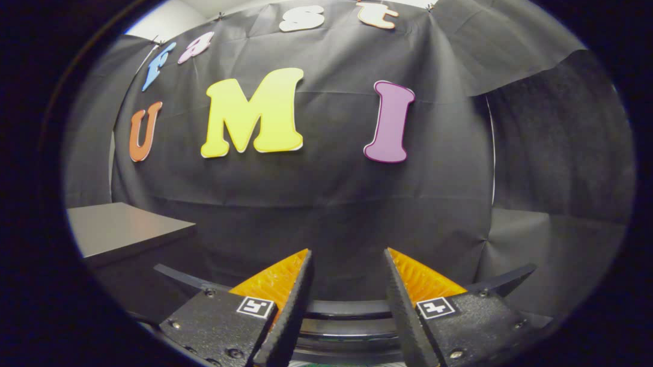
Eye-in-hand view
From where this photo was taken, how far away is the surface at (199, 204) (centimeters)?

Approx. 59.0 cm.

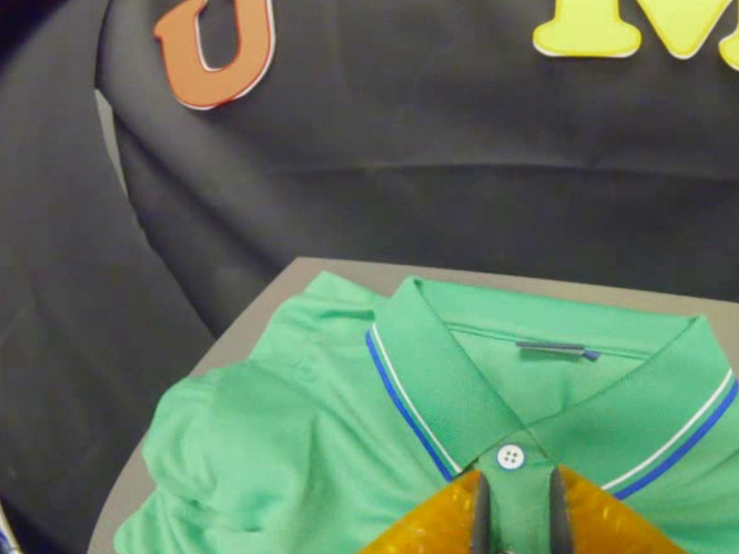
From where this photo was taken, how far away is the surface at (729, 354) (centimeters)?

Approx. 12.9 cm.

